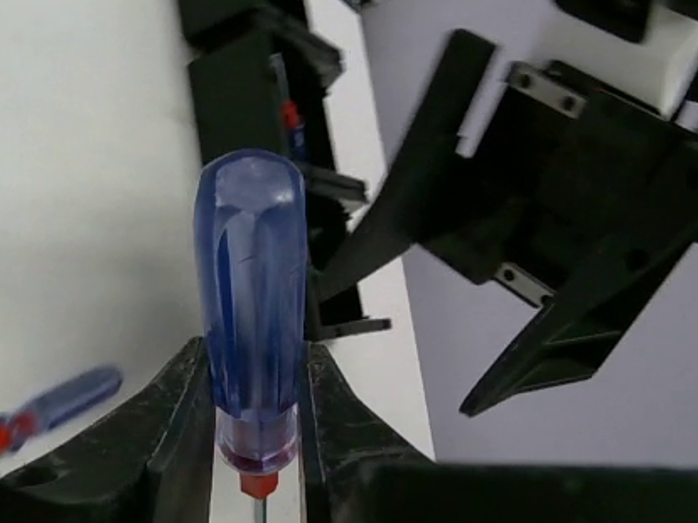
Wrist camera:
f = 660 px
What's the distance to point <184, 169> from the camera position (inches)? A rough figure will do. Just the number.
19
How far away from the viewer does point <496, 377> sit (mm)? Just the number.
239
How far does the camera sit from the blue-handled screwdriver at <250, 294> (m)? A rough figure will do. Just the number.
0.11
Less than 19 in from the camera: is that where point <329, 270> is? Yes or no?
Yes.
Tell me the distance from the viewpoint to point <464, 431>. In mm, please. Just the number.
884
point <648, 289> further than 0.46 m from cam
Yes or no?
No.
